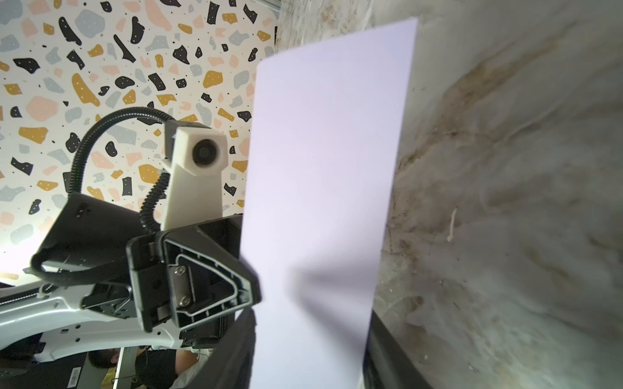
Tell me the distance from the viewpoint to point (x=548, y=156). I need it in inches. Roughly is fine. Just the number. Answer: 4
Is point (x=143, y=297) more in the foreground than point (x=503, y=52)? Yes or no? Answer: No.
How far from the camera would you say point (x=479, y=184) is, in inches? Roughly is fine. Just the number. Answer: 5
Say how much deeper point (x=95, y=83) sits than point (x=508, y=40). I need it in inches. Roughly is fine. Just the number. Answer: 18
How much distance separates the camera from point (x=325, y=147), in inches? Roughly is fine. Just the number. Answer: 3
